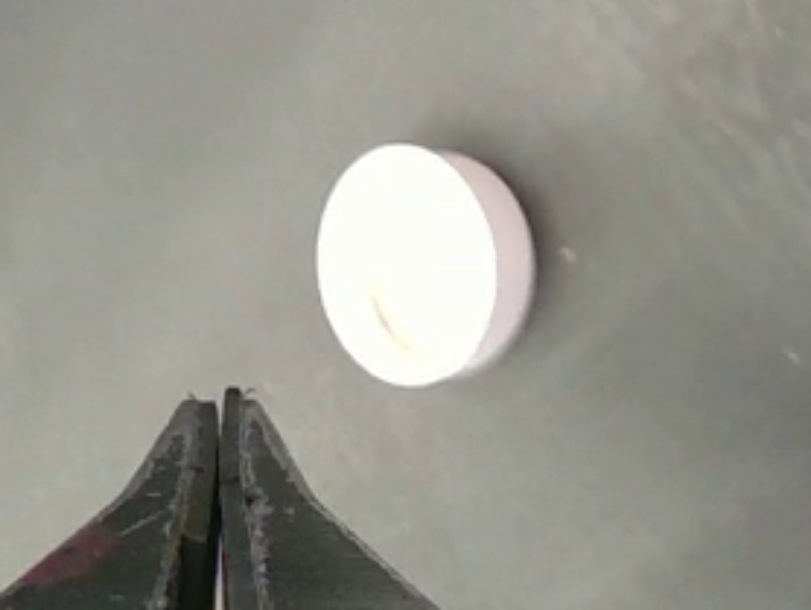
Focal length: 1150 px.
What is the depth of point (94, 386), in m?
0.296
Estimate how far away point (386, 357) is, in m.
0.197
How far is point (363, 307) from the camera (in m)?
0.201
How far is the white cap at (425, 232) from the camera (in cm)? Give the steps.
Actual size ≈ 3.9 cm
Edges: (425, 150), (425, 383)
Size in pixels = 383 - 150 = 233 px
Depth = focal length · actual size / size in pixels = 1150 · 3.9 / 233 = 19.2 cm
